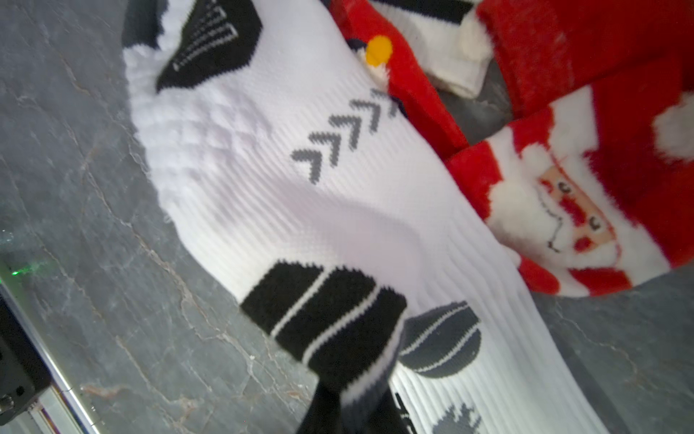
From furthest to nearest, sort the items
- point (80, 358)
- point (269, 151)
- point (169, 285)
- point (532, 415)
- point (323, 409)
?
point (80, 358)
point (169, 285)
point (532, 415)
point (269, 151)
point (323, 409)

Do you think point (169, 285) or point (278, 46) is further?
point (169, 285)

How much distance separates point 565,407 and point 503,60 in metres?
0.15

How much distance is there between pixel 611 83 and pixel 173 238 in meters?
0.22

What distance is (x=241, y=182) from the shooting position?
8.1 cm

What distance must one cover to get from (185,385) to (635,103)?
10.52 inches

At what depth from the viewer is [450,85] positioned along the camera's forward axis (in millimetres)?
109

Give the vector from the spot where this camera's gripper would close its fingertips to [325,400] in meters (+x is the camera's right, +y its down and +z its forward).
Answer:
(-0.007, -0.003, -0.029)

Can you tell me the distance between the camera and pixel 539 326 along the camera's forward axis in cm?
10.5

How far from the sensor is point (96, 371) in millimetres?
181

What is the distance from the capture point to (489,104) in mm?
110

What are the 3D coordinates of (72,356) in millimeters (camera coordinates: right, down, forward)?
(-210, 103, 185)

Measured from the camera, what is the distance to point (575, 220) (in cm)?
9.3

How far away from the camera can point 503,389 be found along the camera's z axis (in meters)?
0.11

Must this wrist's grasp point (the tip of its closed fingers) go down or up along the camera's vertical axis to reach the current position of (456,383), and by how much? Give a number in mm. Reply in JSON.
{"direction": "down", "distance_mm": 21}

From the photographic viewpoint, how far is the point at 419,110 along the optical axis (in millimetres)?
104

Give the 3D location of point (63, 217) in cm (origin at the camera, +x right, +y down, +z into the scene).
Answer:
(-20.3, 0.5, 17.3)

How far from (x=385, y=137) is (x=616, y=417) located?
0.524 ft

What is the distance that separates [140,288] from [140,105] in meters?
0.14

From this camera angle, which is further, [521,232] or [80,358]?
[80,358]

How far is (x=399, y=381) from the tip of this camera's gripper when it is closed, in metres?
0.03

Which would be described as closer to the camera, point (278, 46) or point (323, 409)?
point (323, 409)

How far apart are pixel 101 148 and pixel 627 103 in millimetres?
271

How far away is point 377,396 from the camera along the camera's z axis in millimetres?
66

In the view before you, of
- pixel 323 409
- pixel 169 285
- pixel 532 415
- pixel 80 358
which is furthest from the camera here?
pixel 80 358

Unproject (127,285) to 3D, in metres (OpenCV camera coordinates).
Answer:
(-0.151, 0.048, 0.166)

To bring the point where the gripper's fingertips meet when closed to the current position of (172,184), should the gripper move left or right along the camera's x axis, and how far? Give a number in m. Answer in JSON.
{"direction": "left", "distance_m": 0.056}
